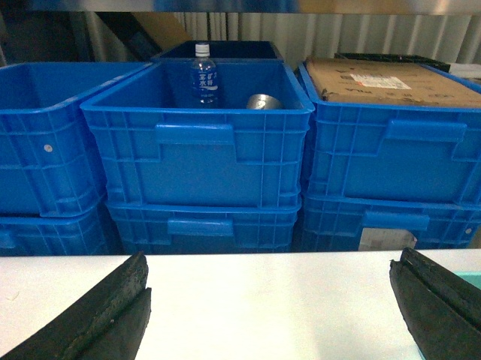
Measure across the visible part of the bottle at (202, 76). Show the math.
True span ≈ 5.7 cm
Endpoints: (190, 77), (216, 75)
Span in the image = √((216 - 190)² + (77 - 75)²) = 26 px
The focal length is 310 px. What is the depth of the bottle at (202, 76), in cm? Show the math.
Depth = focal length · true span / span in the image = 310 · 5.7 / 26 = 68.0 cm
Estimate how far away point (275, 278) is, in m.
0.417
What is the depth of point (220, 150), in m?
0.417
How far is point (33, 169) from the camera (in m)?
0.398
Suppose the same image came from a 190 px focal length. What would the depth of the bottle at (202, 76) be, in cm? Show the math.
Depth = focal length · true span / span in the image = 190 · 5.7 / 26 = 41.7 cm
